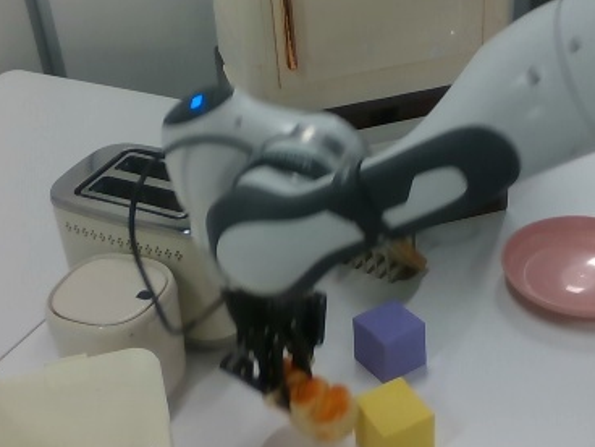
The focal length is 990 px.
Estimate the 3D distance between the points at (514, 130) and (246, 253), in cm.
21.7
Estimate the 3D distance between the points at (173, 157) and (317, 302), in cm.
25.0
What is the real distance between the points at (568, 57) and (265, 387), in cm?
47.4
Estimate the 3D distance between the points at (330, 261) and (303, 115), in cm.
14.3
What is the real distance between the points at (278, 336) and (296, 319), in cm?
2.6
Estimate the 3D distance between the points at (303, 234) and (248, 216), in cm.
4.4
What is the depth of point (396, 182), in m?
0.680
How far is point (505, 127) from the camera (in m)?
0.654
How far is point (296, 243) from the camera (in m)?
0.725
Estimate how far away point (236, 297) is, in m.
0.913
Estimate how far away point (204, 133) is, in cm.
81.1
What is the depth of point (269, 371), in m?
0.992
